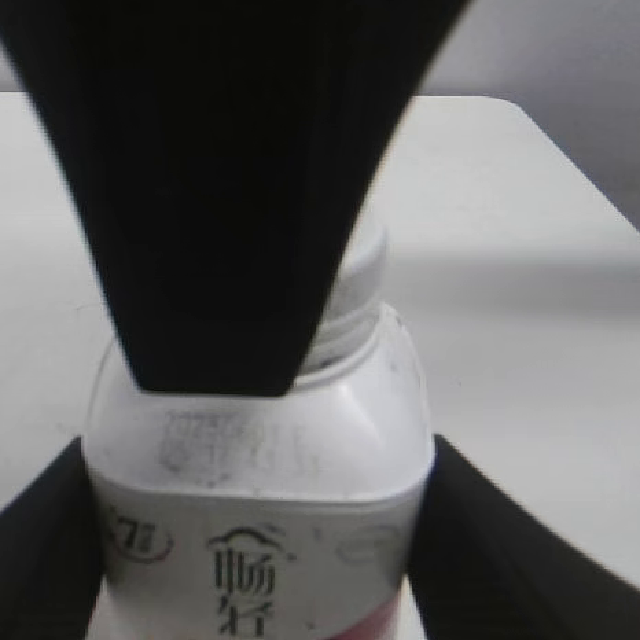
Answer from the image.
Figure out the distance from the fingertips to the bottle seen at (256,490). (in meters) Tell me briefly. The distance from the fingertips to the bottle seen at (256,490) is 0.025 metres.
